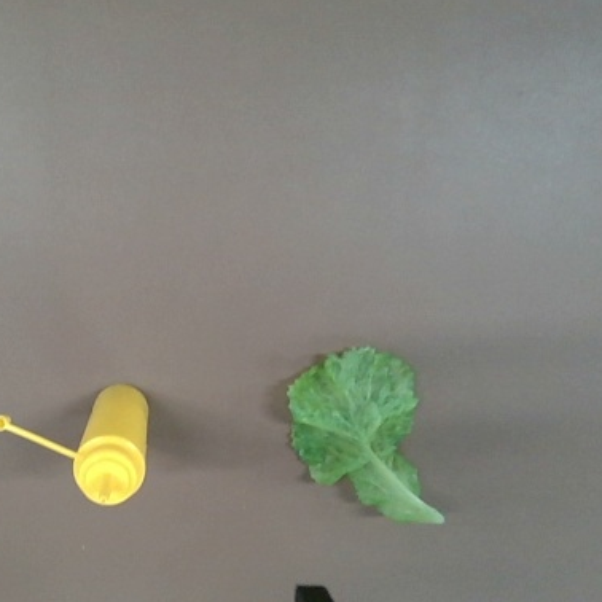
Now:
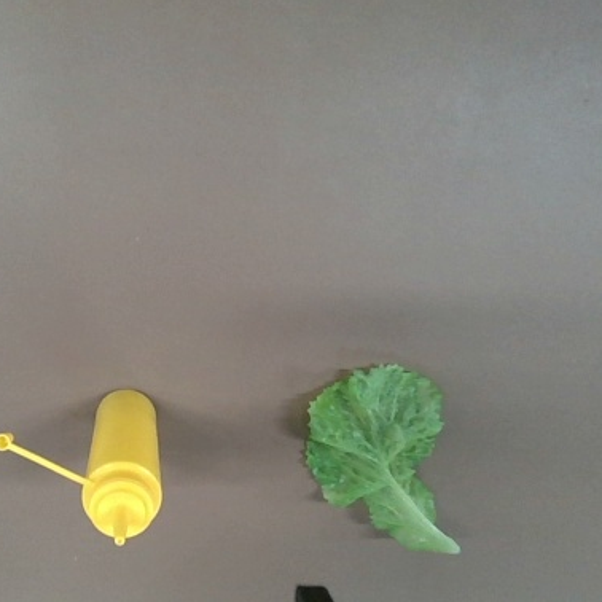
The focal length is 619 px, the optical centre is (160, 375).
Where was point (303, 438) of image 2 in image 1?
[288, 422]
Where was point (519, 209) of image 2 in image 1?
[470, 195]
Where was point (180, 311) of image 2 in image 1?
[164, 309]
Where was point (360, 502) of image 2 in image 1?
[345, 479]
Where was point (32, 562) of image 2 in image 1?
[44, 553]
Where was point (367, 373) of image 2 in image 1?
[340, 356]
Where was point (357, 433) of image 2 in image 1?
[336, 413]
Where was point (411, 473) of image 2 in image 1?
[392, 449]
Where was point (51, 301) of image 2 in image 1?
[47, 307]
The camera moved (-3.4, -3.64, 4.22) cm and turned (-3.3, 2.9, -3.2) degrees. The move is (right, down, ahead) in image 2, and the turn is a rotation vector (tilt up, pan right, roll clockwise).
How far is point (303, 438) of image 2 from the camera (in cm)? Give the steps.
Same point in image 1: (288, 422)
Lens distortion: small
Corrected for the turn = (288, 422) rotated by (3.3, -2.9, 3.2) degrees = (254, 392)
Parallax in x = 254 − 303 = -49 px
Pixels from centre = 254 − 160 = 94 px
Depth = (focal length × move right − pixels from centre × move ahead) / parallax = (619 × (-3.4) − 94 × 4.22) / (-49) = (-2104.6 − 396.68) / (-49) = -2501.28 / (-49) = 51.0 cm
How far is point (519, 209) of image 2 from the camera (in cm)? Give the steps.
Same point in image 1: (470, 195)
Lens distortion: small
Corrected for the turn = (470, 195) rotated by (3.3, -2.9, 3.2) degrees = (447, 177)
Parallax in x = 447 − 519 = -72 px
Pixels from centre = 447 − 160 = 287 px
Depth = (focal length × move right − pixels from centre × move ahead) / parallax = (619 × (-3.4) − 287 × 4.22) / (-72) = (-2104.6 − 1211.14) / (-72) = -3315.74 / (-72) = 46.1 cm
